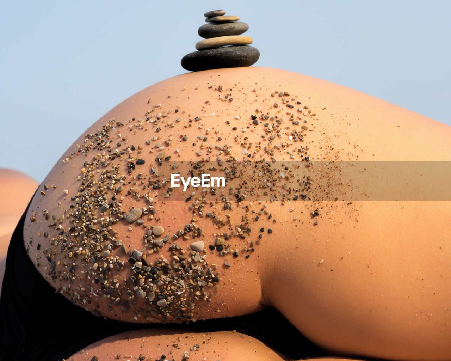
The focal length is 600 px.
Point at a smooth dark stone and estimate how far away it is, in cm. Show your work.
Pixel: (220, 57)
Edges: (181, 62), (259, 53)
Span in pixels = sqrt((259 - 181)**2 + (62 - 53)**2) = 79 px
True span ~ 5.9 cm
Distance = focal length * true span / span in pixels = 600 * 5.9 / 79 = 44.8 cm
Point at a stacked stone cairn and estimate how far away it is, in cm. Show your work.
Pixel: (222, 44)
Edges: (181, 62), (248, 28)
Span in pixels = sqrt((248 - 181)**2 + (62 - 28)**2) = 75 px
True span ~ 5.8 cm
Distance = focal length * true span / span in pixels = 600 * 5.8 / 75 = 46.4 cm
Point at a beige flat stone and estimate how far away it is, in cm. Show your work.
Pixel: (224, 41)
Edges: (196, 44), (251, 38)
Span in pixels = sqrt((251 - 196)**2 + (44 - 38)**2) = 55 px
True span ~ 4.3 cm
Distance = focal length * true span / span in pixels = 600 * 4.3 / 55 = 46.9 cm
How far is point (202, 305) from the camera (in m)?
0.387
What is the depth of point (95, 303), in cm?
39.9
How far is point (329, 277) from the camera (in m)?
0.371
